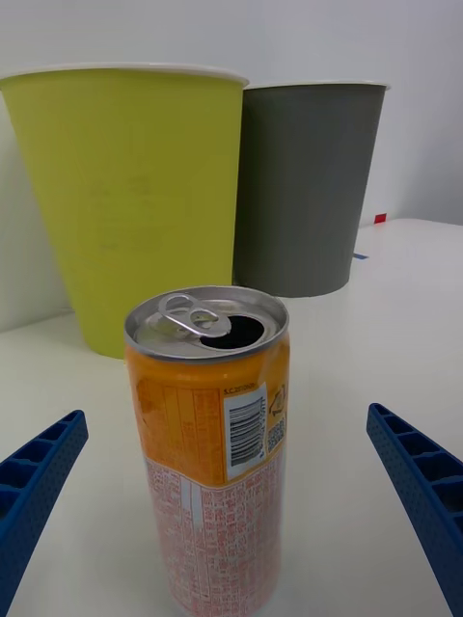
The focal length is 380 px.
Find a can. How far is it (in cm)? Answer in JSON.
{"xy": [210, 440], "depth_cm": 10.9}
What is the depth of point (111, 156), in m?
0.263
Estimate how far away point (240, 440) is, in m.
0.112
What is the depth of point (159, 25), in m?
0.415
